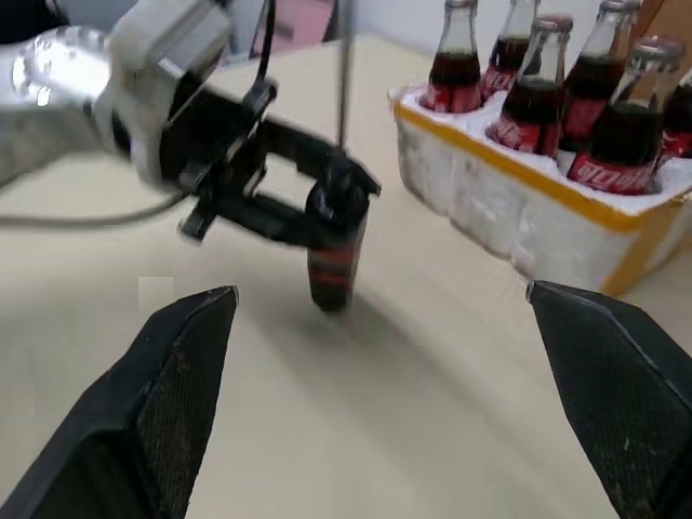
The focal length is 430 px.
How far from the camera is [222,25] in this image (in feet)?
0.544

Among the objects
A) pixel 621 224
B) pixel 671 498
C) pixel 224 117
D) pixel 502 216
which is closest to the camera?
pixel 671 498

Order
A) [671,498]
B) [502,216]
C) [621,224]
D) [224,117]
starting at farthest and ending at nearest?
[502,216]
[621,224]
[224,117]
[671,498]

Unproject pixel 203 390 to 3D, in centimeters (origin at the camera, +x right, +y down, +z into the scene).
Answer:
(-2.5, 2.4, 7.9)

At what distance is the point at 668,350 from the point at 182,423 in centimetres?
7.8

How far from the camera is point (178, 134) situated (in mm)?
199

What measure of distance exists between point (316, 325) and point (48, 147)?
206mm

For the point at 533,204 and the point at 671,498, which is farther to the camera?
the point at 533,204

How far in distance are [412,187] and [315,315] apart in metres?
0.191

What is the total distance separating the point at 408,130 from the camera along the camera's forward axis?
1.345 ft

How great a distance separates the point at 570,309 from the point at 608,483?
0.031 meters

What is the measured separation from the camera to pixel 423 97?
1.333 ft

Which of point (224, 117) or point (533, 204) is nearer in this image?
point (224, 117)

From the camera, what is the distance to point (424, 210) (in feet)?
1.443

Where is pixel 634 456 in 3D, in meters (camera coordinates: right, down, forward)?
(0.045, 0.030, 0.065)

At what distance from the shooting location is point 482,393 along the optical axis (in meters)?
0.287

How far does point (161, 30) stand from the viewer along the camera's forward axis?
0.152m

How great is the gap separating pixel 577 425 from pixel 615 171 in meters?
0.259

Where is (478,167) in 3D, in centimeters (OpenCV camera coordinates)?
(11.4, -7.8, 35.3)

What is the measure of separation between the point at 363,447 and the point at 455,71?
315 mm

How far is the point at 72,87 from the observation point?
0.211 m

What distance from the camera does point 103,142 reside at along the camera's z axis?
9.07 inches

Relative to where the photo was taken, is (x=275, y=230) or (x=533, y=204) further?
(x=533, y=204)
